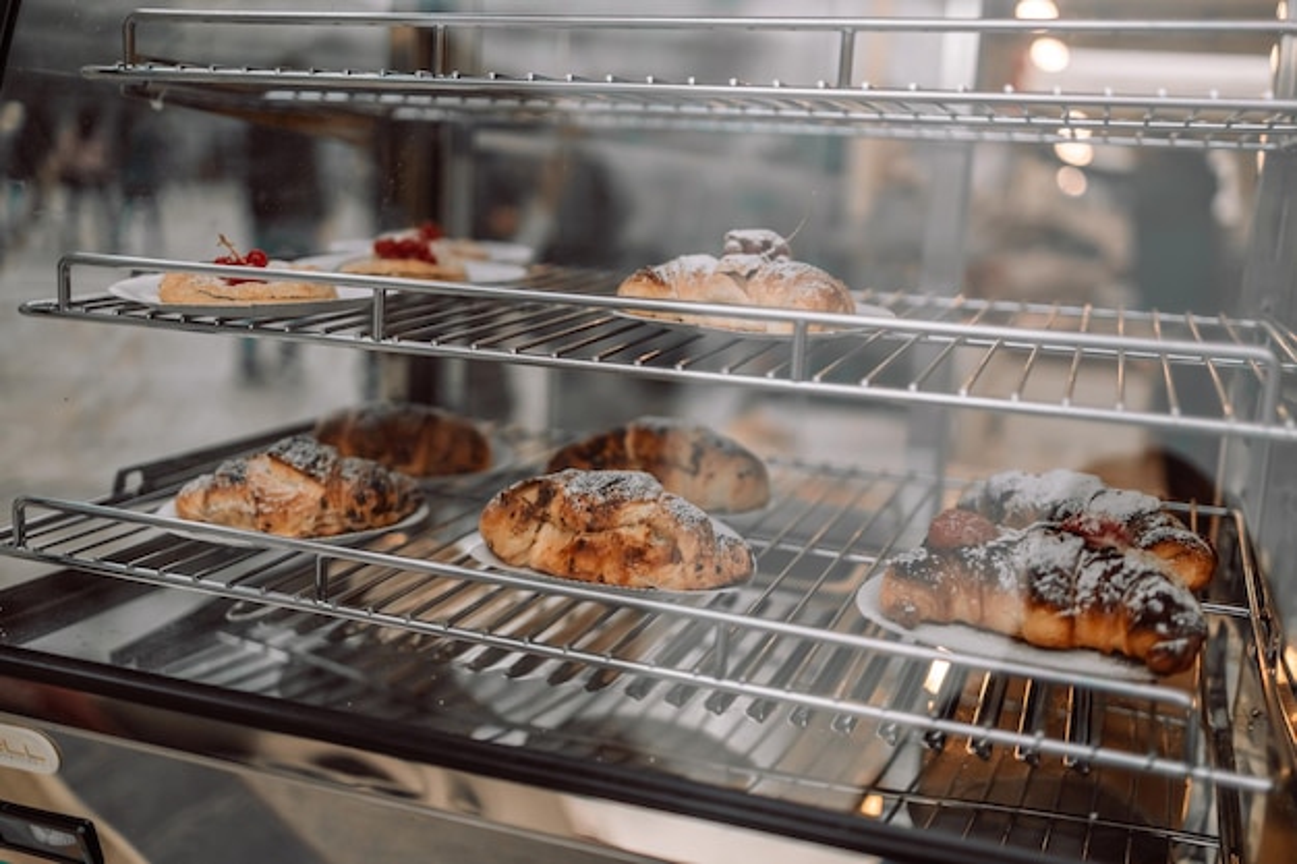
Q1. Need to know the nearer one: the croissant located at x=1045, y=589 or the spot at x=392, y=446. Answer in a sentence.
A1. Of the croissant located at x=1045, y=589 and the spot at x=392, y=446, the one in front from the camera's view is the croissant located at x=1045, y=589.

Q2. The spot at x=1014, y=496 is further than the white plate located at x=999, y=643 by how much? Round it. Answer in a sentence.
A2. Behind the white plate located at x=999, y=643, at a greater camera distance, sits the spot at x=1014, y=496, by 6 in.

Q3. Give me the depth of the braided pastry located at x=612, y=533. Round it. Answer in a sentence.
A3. Relative to the camera, the braided pastry located at x=612, y=533 sits at a depth of 41 in.

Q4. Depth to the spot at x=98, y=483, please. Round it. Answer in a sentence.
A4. The camera is separated from the spot at x=98, y=483 by 46 in.

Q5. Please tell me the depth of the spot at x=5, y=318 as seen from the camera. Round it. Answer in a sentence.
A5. From the lens, the spot at x=5, y=318 is about 42 in away.

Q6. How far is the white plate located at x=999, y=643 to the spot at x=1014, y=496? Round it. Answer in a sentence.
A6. The white plate located at x=999, y=643 and the spot at x=1014, y=496 are 7 in apart.

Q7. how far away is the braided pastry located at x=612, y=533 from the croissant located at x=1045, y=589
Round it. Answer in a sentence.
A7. Going straight from the croissant located at x=1045, y=589 to the braided pastry located at x=612, y=533 covers 9 in.

